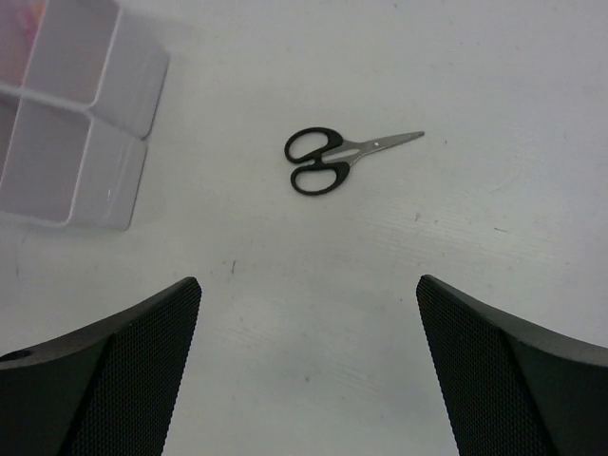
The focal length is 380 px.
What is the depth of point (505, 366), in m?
0.084
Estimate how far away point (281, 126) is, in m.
0.334
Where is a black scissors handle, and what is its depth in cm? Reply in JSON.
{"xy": [340, 168], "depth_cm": 31.4}
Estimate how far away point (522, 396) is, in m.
0.077
